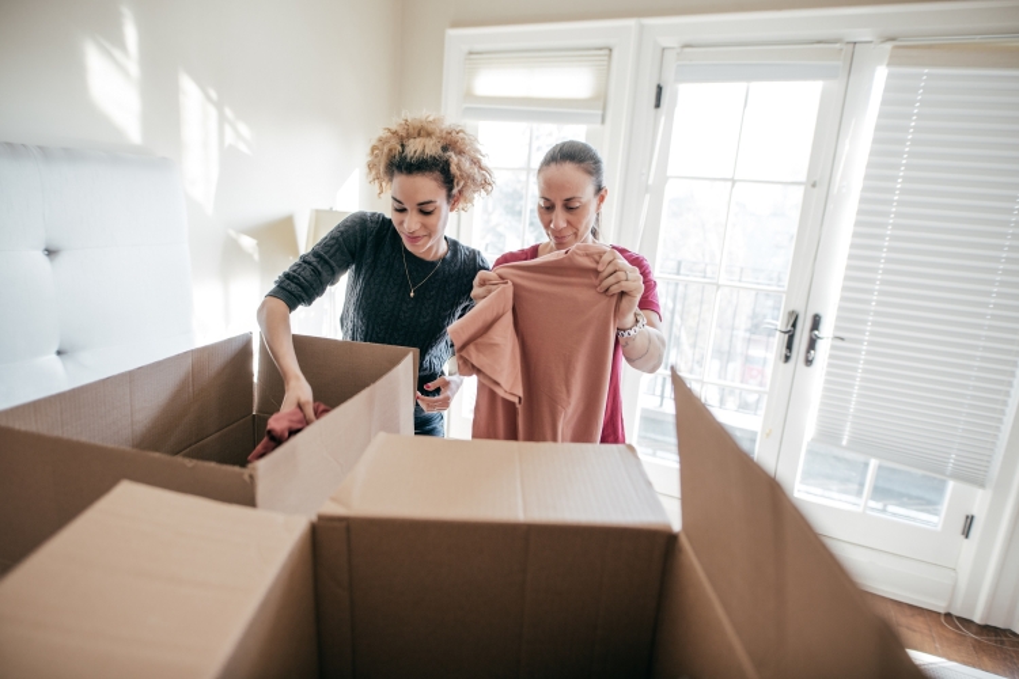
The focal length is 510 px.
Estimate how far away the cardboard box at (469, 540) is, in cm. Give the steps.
Edge pixels: (313, 556), (666, 556)
True size: about 32.5 cm
Apparent size = 666 - 313 = 353 px
Depth = focal length * true size / apparent size = 510 * 32.5 / 353 = 47.0 cm
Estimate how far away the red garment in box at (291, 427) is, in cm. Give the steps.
Edge pixels: (247, 462), (327, 406)
True size: about 12.0 cm
Apparent size = sqrt((327 - 247)^2 + (462 - 406)^2) = 98 px
Depth = focal length * true size / apparent size = 510 * 12.0 / 98 = 62.4 cm
